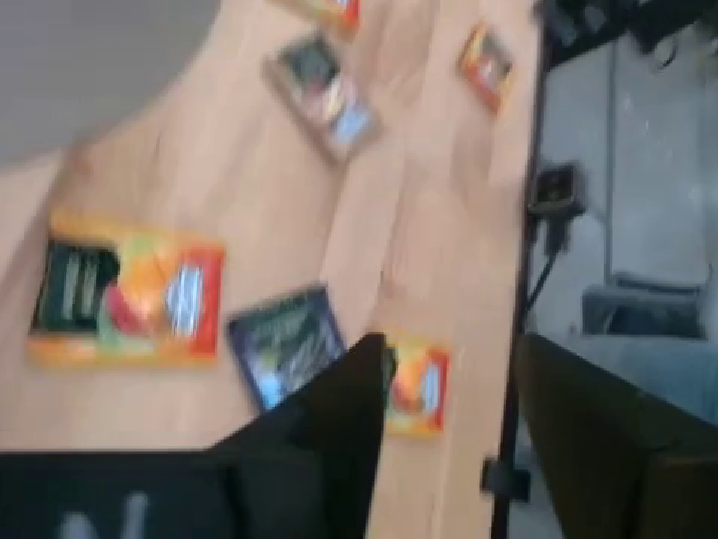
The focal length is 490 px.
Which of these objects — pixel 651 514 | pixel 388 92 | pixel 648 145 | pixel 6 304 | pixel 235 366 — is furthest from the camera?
pixel 648 145

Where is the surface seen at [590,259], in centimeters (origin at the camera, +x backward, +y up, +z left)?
(-225.7, 4.8, -112.9)

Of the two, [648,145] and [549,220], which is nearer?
[549,220]

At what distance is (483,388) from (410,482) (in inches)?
3.93

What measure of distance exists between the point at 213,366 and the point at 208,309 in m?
0.03

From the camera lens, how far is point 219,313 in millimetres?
257

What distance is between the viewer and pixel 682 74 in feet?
12.10

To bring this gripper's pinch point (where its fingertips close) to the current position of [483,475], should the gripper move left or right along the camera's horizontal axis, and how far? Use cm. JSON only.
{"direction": "right", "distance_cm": 7.3}

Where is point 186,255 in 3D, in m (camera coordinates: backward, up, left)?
(-0.249, 0.007, 0.084)

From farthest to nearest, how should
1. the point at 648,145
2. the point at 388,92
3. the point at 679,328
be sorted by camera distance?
the point at 648,145, the point at 679,328, the point at 388,92

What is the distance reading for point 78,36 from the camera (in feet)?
0.78

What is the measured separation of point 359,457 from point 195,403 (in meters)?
0.19

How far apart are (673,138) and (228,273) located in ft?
13.11

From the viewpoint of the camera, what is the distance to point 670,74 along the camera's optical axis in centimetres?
349.8

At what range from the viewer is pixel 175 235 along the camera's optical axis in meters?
0.25

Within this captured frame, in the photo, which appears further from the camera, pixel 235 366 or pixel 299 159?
pixel 299 159

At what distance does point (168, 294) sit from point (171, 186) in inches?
2.17

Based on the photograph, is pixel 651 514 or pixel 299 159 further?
pixel 299 159

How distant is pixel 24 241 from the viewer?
213 mm

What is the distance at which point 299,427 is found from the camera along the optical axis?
0.215ft

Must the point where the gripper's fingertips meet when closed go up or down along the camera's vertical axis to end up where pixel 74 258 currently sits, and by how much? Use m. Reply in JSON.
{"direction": "up", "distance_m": 0.025}

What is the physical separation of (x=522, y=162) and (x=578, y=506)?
437 mm

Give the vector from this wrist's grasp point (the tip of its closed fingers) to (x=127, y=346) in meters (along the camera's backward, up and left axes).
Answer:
(-0.119, -0.014, 0.124)

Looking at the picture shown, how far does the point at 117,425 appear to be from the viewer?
0.726 ft

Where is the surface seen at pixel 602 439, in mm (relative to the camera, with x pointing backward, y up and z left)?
(-65, -24, -35)

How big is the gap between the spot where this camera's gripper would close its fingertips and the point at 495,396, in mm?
300

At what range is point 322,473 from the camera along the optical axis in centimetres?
5.8
